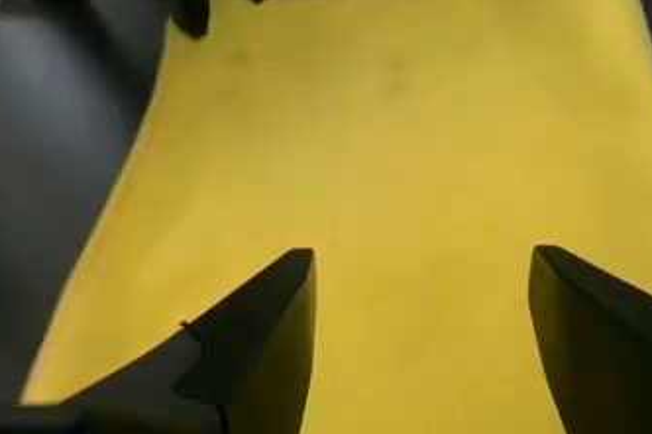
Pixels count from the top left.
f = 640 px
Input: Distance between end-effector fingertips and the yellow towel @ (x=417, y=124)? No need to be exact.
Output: 12 centimetres.
